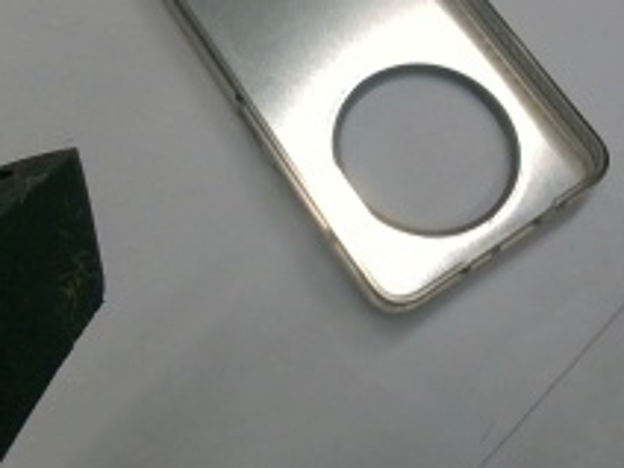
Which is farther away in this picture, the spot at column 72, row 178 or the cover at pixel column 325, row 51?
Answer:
the cover at pixel column 325, row 51
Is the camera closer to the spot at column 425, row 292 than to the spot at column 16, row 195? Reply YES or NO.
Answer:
NO
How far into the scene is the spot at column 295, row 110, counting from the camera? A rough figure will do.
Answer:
0.18 m
